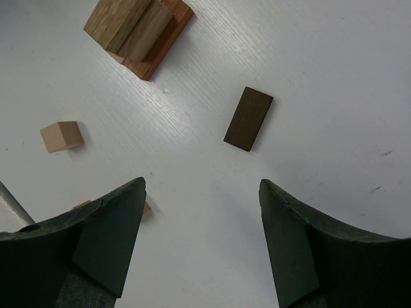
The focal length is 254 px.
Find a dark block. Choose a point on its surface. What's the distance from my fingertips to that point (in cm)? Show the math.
Where the fingertips would meet: pixel (201, 184), depth ≈ 14.9 cm
Dark block: pixel (248, 118), depth ≈ 25.3 cm
Forward = object depth − fingertip depth = 25.3 − 14.9 = 10.4 cm
Right of the fingertips ≈ 4.4 cm
Down from the fingertips ≈ -5.3 cm
Distance = √(forward² + right² + down²) = √(10.4² + 4.4² + (-5.3)²) = 12.5 cm
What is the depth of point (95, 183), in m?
0.328
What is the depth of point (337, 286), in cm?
6.0
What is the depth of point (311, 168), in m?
0.259
